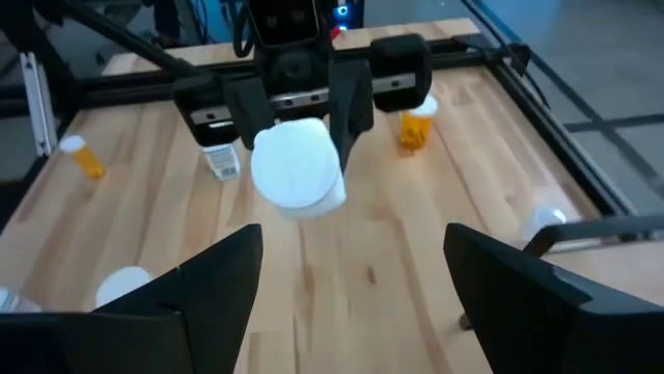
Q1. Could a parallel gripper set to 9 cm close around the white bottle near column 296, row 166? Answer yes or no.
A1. yes

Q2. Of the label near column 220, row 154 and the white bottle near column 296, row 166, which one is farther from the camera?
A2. the label

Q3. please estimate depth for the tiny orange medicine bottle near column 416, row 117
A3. 43.8 cm

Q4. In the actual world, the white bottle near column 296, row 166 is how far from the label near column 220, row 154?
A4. 30.1 cm

